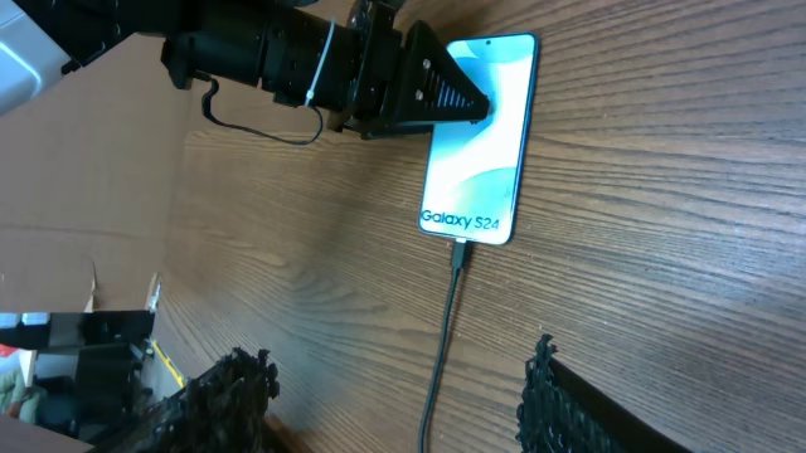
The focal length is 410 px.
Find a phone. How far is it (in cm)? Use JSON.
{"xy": [469, 205], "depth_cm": 32.2}
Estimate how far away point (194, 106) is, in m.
0.804
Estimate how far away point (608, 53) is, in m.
0.268
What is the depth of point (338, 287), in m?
0.434
